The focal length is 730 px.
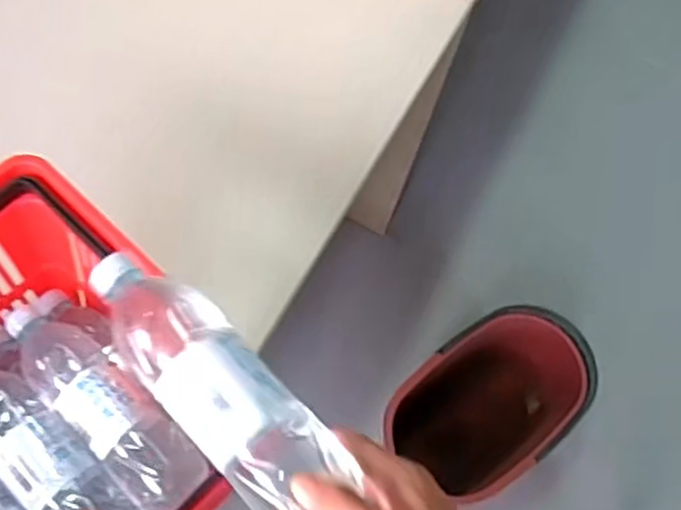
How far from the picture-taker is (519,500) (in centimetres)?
141.5

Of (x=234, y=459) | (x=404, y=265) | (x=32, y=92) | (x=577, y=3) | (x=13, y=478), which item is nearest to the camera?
(x=234, y=459)

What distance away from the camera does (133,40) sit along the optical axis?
104.7 cm

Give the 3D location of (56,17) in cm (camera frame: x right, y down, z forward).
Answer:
(-40.3, -33.9, 100.9)

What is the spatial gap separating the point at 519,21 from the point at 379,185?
0.960 meters

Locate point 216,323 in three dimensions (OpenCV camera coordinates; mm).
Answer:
(-79, 44, 460)

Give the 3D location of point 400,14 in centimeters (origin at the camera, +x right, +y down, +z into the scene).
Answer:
(8.4, -34.7, 106.5)

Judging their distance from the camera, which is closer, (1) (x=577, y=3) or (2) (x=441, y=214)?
(2) (x=441, y=214)

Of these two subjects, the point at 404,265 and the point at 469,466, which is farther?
the point at 404,265

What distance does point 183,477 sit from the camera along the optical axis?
0.577 metres

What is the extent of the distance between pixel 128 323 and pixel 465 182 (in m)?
1.354

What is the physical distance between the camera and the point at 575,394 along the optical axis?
138.3cm

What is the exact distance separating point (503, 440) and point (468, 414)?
95 mm

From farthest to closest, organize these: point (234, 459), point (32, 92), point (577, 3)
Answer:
1. point (577, 3)
2. point (32, 92)
3. point (234, 459)

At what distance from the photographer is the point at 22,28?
98.2 cm

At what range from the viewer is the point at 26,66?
975 millimetres

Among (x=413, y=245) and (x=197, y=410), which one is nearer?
(x=197, y=410)

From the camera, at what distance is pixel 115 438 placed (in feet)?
1.904

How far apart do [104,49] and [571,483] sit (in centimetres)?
113.5

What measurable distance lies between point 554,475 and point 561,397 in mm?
160

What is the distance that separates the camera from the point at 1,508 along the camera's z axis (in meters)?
0.548

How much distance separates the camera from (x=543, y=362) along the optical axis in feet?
4.643

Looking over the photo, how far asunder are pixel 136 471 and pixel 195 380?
18.5 centimetres
